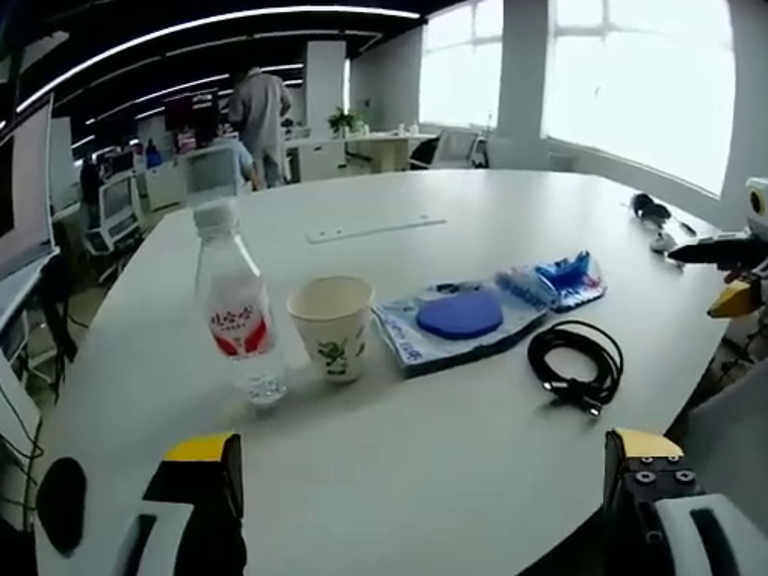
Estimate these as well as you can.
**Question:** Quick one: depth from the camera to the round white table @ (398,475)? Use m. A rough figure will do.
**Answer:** about 0.21 m

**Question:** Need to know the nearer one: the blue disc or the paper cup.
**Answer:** the paper cup

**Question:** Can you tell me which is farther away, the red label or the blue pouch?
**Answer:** the blue pouch

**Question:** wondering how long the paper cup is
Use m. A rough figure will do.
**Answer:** about 0.09 m

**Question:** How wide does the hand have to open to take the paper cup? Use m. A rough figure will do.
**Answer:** about 0.06 m

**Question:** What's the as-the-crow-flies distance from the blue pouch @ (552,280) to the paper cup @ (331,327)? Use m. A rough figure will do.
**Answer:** about 0.32 m

